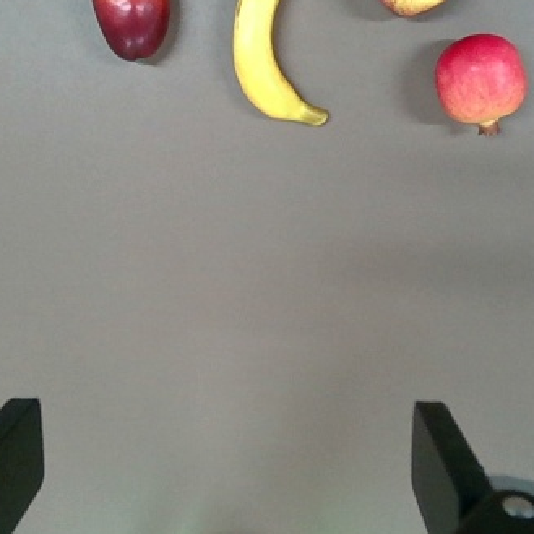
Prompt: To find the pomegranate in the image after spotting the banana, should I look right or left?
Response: right

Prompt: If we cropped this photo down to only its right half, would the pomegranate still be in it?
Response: yes

